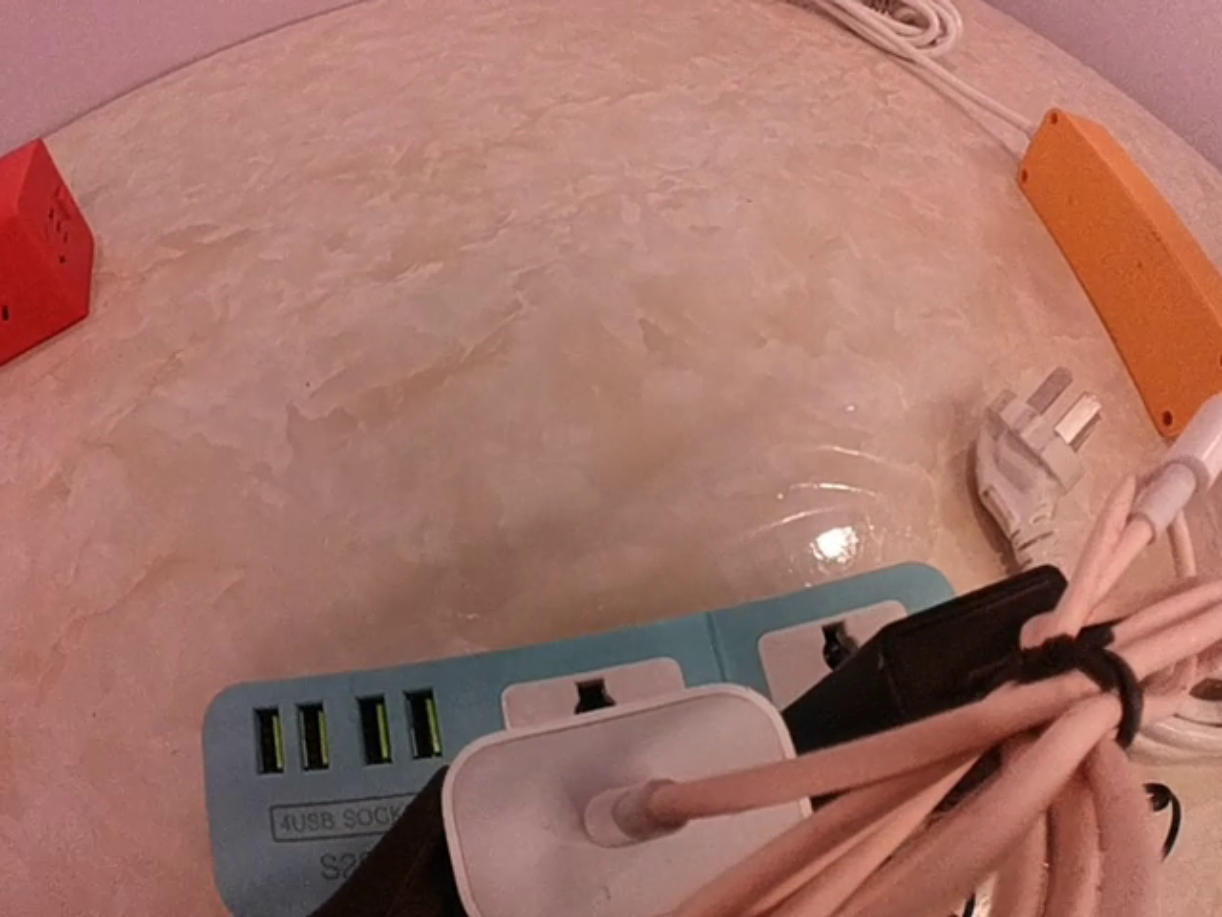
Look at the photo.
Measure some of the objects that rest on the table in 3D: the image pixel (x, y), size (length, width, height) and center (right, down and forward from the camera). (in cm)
white power plug: [1026, 457], [5.8, 3.6, 2.0], [12.4, 0.1, 17.5] cm

